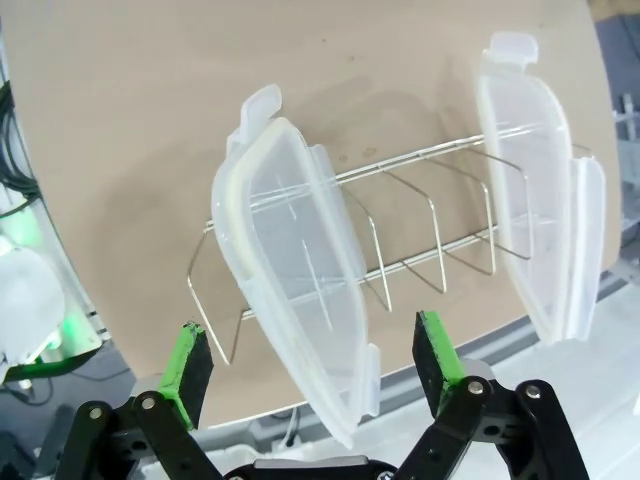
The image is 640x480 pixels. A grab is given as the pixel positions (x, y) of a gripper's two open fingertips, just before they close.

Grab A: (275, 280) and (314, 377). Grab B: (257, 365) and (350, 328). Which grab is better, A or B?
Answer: B

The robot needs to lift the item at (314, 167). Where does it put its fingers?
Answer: [[257, 377], [403, 322]]

